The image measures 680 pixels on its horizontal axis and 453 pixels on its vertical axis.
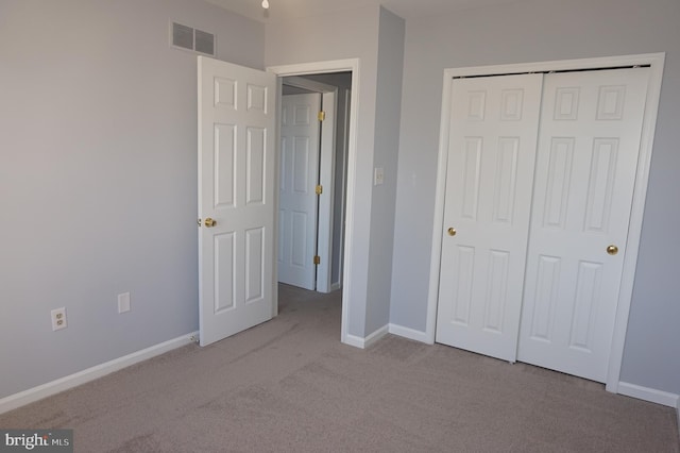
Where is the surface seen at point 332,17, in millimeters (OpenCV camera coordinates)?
(-58, -1512, 3348)

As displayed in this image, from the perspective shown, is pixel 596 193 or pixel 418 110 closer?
pixel 596 193

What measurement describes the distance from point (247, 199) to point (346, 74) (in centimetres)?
195

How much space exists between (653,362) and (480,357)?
106 cm

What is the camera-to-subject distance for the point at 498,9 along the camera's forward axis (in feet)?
10.1

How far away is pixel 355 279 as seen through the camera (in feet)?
11.4

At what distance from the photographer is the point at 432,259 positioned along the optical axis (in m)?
3.53

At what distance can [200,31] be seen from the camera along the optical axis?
126 inches

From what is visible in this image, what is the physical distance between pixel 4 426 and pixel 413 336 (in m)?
2.65

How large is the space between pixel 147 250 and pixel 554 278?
2.74m

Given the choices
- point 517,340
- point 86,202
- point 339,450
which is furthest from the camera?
point 517,340

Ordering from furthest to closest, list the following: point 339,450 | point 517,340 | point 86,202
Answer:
1. point 517,340
2. point 86,202
3. point 339,450

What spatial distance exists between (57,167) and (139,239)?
2.20 feet

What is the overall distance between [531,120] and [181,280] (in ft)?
8.74

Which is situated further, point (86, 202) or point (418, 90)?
point (418, 90)

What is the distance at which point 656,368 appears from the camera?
9.25 feet

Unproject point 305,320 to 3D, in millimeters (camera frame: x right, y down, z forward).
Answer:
(-298, 811, 3986)

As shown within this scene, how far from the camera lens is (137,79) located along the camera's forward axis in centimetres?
287

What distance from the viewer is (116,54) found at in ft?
8.98

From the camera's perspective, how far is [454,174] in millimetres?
3396

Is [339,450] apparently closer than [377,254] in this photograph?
Yes

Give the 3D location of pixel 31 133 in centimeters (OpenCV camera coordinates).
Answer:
(-161, -48, 241)

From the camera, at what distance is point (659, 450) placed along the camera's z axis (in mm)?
2379
